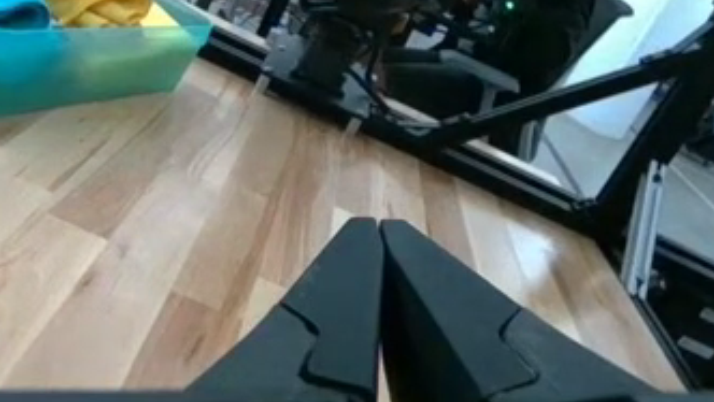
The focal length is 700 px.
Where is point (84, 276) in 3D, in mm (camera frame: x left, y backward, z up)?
(144, -366, -39)

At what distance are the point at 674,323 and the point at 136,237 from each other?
0.678 m

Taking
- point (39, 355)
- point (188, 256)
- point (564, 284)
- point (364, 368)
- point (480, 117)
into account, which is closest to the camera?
point (364, 368)

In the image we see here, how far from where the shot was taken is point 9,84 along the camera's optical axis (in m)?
0.440

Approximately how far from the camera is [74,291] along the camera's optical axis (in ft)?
1.161

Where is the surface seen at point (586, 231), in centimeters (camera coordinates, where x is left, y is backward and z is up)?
(-26.0, -81.3, -3.3)

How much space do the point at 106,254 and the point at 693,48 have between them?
0.620m

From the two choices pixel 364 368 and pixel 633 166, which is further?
pixel 633 166

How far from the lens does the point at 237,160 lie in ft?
1.860

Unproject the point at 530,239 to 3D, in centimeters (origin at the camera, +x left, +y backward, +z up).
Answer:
(-17.4, -72.0, -3.8)

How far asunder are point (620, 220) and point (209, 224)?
51.3 cm

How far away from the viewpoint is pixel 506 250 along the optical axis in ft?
2.198

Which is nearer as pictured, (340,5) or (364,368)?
(364,368)

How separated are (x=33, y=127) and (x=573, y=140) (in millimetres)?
3637

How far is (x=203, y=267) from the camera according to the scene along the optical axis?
0.423 m

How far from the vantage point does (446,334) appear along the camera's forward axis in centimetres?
7.1

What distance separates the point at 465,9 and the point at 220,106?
241 millimetres

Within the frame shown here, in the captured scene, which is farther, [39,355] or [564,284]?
[564,284]

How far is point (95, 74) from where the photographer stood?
512 mm

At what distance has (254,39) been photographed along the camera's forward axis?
32.78 inches

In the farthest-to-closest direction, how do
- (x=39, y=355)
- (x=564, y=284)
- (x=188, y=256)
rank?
(x=564, y=284) → (x=188, y=256) → (x=39, y=355)

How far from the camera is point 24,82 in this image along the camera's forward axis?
17.73 inches

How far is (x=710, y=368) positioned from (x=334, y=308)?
3.033 feet
